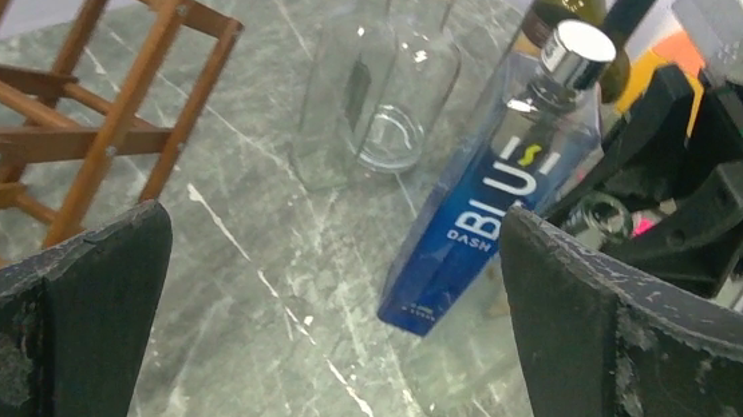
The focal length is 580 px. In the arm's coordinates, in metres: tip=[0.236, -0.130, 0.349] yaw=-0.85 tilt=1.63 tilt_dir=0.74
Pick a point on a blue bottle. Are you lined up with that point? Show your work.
Blue bottle: at (487, 210)
Where the gripper would land if it went straight down: below the image
Offset right in the image ≈ 0.130 m
Offset up in the image ≈ 0.137 m
Image right, in the arm's axes = (cos(yaw), sin(yaw)) = (cos(-0.85), sin(-0.85)) = (0.660, -0.751)
Image up, in the arm's axes = (-sin(yaw), cos(yaw)) = (0.751, 0.660)
Move = offset right × image right + offset up × image up = 0.130 × (0.660, -0.751) + 0.137 × (0.751, 0.660) = (0.189, -0.007) m
Target = tip + move = (0.236, -0.130) + (0.189, -0.007) = (0.425, -0.137) m
Distance to move = √(0.189² + (-0.007)²) = 0.189 m
Lined up (within 0.02 m)? 0.189 ≥ 0.02, so no
